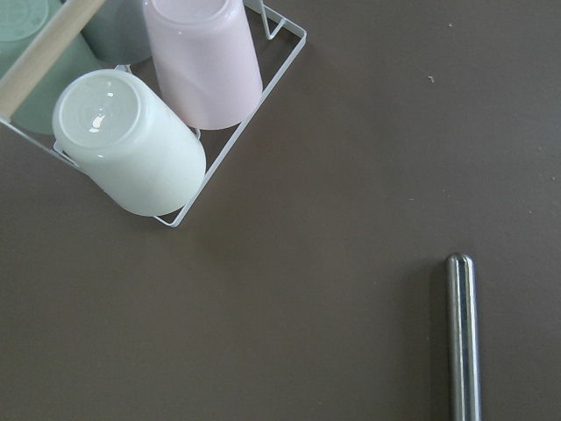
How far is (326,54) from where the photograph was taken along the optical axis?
402 millimetres

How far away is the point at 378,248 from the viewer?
373 millimetres

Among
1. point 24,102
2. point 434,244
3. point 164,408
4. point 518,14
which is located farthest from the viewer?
point 518,14

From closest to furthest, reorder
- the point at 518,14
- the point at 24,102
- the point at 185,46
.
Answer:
the point at 24,102 → the point at 185,46 → the point at 518,14

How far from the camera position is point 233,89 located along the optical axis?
0.27 metres

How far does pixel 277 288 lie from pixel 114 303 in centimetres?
14.4

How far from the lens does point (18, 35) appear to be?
224 mm

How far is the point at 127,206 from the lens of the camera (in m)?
0.28

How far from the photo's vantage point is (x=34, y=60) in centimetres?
21.0

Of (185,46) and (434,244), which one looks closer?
(185,46)

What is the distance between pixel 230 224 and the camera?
0.37 m

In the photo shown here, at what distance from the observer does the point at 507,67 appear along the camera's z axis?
0.41 metres

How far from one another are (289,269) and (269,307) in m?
0.04

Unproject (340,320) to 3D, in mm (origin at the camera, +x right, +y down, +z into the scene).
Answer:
(53, 96, 362)

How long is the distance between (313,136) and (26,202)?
271 millimetres

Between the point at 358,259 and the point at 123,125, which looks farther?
the point at 358,259

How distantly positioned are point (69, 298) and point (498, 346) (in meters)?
0.38

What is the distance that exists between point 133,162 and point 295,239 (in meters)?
0.18

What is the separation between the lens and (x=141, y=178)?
240mm

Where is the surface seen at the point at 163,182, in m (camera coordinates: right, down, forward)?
(-0.074, -0.019, 0.255)

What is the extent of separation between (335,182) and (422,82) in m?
0.13

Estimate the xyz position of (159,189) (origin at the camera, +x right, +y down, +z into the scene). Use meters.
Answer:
(-0.077, -0.015, 0.259)

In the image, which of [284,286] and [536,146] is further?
[536,146]
